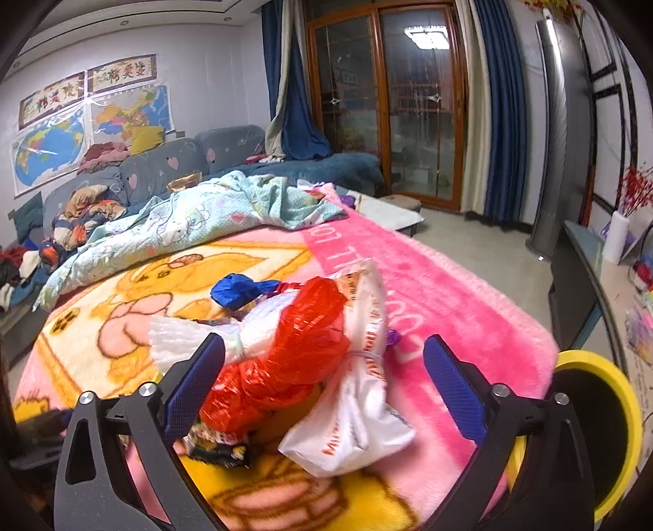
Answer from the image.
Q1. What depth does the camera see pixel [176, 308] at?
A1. 31.0 centimetres.

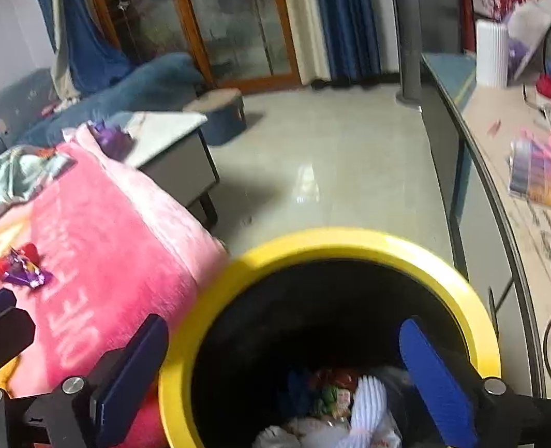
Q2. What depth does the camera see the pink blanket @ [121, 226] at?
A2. 32.7 centimetres.

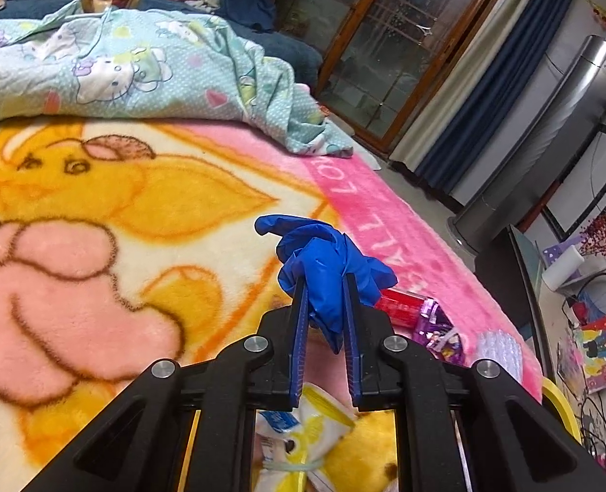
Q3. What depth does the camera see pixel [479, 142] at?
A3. 175.3 centimetres.

